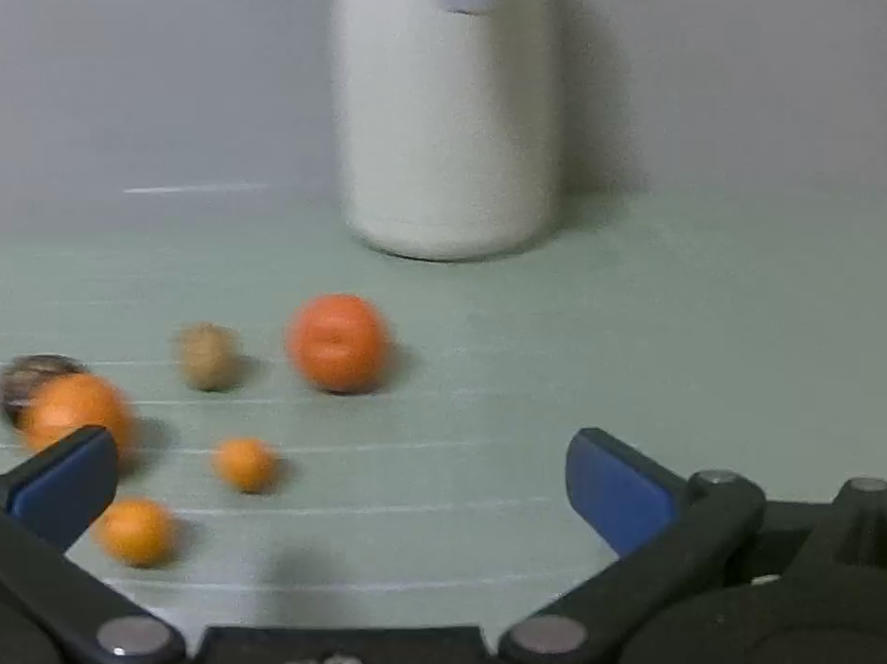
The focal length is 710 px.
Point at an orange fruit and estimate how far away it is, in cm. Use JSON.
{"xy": [338, 335], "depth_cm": 25.9}
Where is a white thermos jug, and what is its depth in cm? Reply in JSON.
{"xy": [447, 71], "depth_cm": 33.9}
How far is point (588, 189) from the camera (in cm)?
48.8
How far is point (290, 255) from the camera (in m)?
0.410
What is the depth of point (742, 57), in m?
0.442
